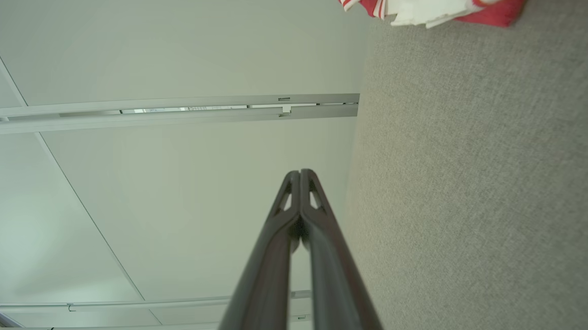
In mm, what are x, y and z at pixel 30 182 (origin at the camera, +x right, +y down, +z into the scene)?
(-848, 58, 772)

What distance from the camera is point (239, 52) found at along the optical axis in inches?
25.46

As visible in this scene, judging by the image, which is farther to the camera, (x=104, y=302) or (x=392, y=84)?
(x=104, y=302)

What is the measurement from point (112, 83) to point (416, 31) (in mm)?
738

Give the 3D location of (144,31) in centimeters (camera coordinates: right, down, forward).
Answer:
(-36.4, -32.7, 59.2)

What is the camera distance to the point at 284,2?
59.7cm

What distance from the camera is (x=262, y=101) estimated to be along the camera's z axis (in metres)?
0.719

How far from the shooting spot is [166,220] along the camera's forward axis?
3.007 feet

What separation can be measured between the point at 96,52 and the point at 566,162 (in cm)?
84.4

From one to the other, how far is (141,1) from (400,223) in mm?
706

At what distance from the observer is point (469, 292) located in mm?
181

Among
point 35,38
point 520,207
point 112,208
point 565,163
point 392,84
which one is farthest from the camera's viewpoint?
point 112,208

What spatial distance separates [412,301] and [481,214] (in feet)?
0.461

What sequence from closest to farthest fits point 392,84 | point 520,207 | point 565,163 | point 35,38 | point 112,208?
point 565,163 → point 520,207 → point 392,84 → point 35,38 → point 112,208

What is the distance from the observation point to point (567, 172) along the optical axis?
0.372 ft

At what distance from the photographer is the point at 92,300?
1145mm

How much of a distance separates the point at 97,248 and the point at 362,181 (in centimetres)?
107.9

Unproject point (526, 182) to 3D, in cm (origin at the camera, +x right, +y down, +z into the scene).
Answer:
(12.6, 1.0, 13.4)

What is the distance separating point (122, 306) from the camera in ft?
3.925

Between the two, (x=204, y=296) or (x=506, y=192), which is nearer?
(x=506, y=192)

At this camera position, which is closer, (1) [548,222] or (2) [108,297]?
(1) [548,222]

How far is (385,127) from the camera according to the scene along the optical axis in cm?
29.8

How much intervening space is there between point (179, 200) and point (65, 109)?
16.55 inches
